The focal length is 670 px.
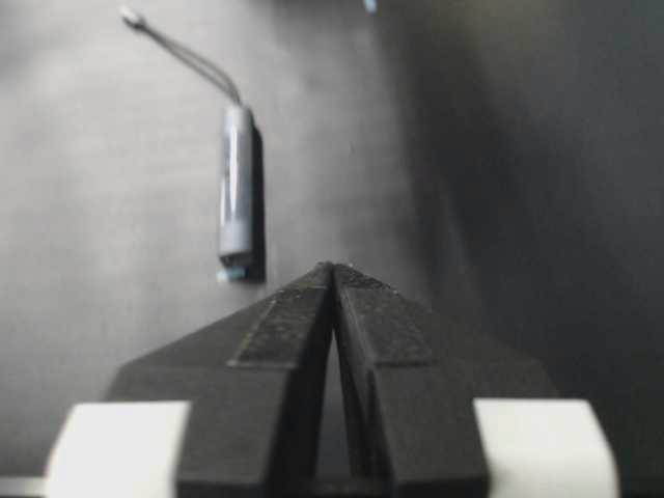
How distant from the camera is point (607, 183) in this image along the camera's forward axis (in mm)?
428

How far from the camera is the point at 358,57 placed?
1.666ft

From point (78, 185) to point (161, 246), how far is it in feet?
0.277

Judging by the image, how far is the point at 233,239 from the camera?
406 millimetres

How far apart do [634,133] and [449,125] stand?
0.122 m

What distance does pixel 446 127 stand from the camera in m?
0.464

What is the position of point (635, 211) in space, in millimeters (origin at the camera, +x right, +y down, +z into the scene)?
(189, -29, 414)

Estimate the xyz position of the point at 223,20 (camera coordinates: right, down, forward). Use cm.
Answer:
(-8.4, -19.2, 54.2)

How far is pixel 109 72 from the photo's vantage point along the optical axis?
1.709 feet

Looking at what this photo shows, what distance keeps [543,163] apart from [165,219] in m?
0.249

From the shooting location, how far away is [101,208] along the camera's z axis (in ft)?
1.475

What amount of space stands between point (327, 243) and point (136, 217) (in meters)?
0.129

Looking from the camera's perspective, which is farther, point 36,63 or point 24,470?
point 36,63

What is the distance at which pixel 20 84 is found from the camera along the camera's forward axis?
1.712 ft

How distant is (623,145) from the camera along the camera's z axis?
0.444 m

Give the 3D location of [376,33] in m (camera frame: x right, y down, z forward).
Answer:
(0.037, -0.174, 0.521)

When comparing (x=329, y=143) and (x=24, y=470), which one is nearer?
(x=24, y=470)

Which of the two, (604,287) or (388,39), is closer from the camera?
(604,287)

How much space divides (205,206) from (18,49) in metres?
0.240

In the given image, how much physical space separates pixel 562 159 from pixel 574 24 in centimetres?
13.5

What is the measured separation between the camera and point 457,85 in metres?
0.485
